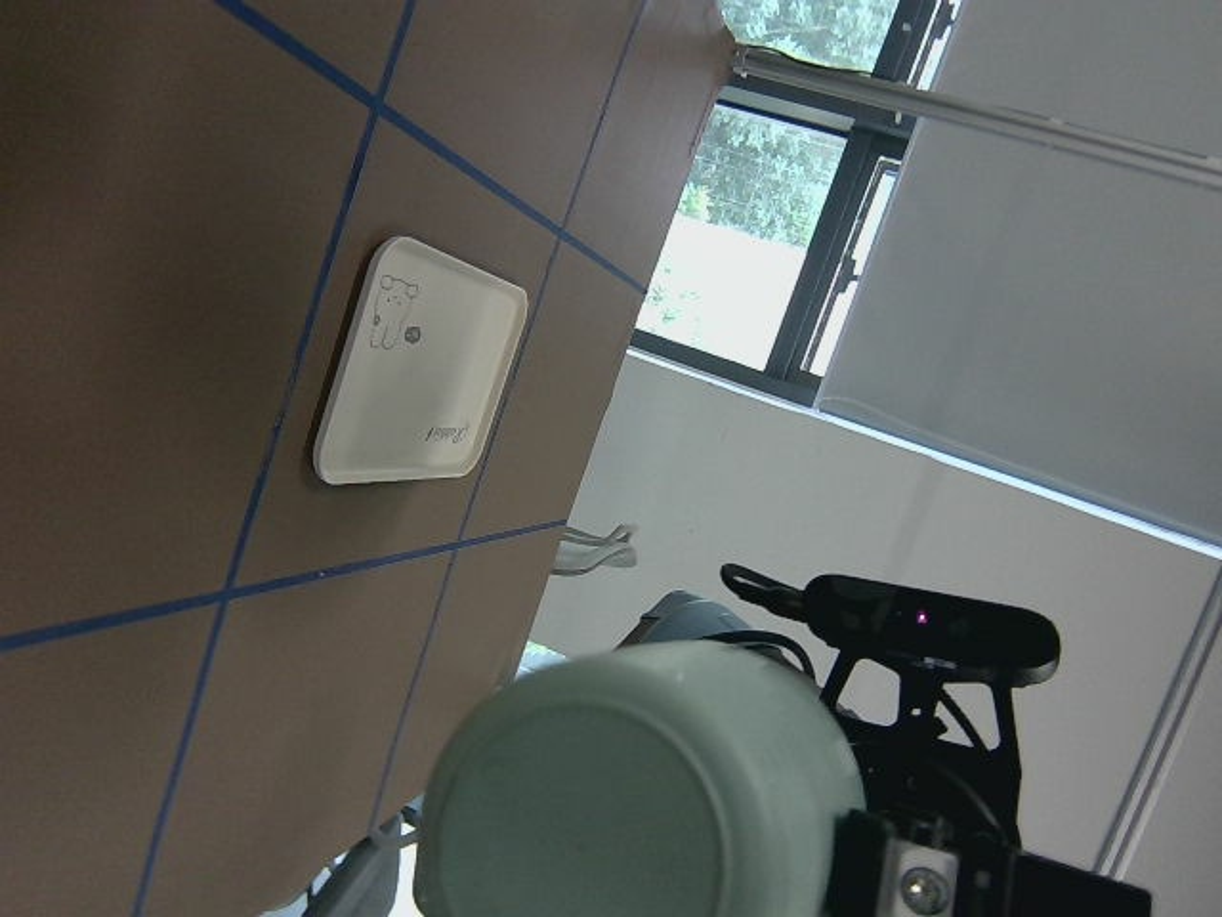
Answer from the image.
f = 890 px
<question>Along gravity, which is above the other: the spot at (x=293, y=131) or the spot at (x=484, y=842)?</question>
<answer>spot at (x=484, y=842)</answer>
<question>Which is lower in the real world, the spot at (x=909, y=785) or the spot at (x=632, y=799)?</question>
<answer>spot at (x=632, y=799)</answer>
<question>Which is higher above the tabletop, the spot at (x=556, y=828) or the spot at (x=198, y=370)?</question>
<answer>spot at (x=556, y=828)</answer>
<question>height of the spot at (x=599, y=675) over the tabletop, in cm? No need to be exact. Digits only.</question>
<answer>39</answer>
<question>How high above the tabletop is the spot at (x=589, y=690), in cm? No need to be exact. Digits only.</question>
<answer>39</answer>
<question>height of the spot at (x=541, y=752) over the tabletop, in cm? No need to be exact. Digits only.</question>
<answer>38</answer>
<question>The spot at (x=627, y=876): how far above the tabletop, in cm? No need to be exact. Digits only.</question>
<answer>42</answer>
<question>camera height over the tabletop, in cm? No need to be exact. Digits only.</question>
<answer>44</answer>
